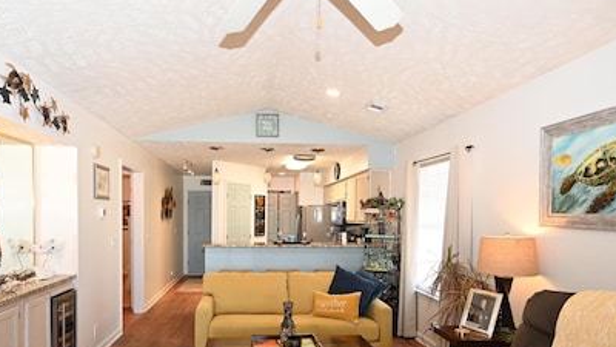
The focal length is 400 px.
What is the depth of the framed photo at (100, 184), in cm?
426.2
